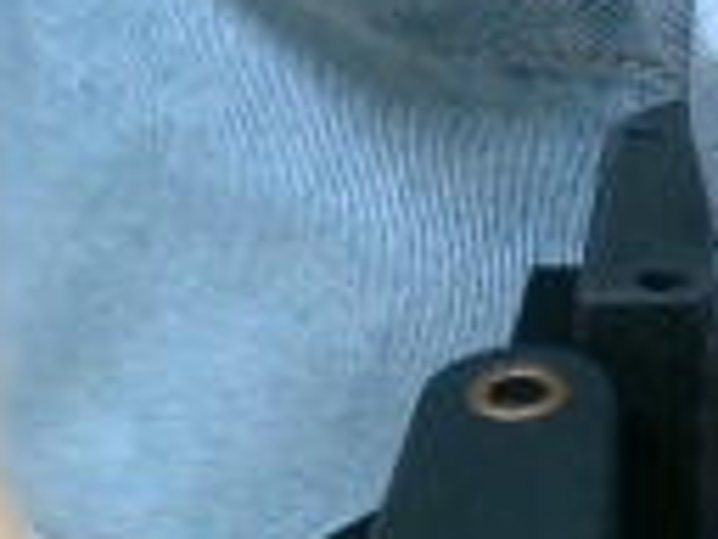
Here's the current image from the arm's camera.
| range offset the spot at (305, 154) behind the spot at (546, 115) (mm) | 24 |
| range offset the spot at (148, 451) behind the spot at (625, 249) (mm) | 107 |
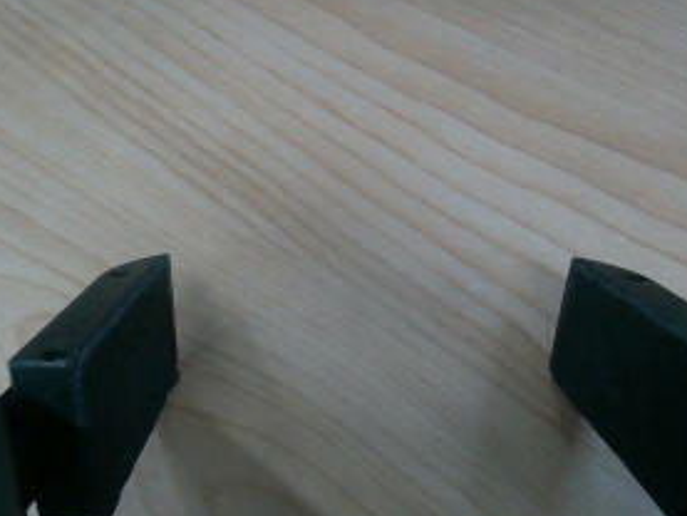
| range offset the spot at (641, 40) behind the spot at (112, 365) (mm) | 88 |
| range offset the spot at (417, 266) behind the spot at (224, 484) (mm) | 23 |
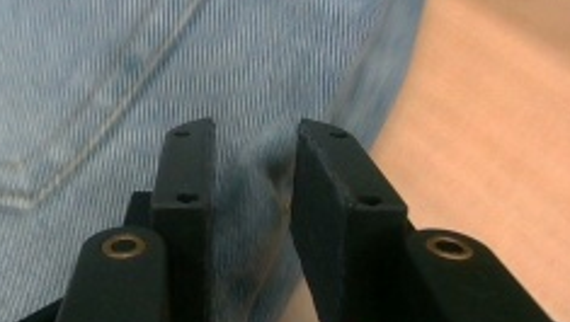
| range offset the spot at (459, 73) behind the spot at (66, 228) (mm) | 65 |
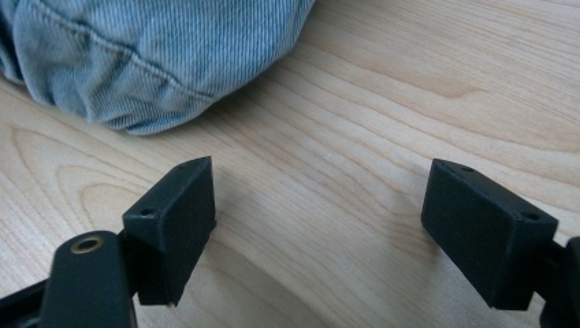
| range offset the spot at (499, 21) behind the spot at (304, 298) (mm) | 62 |
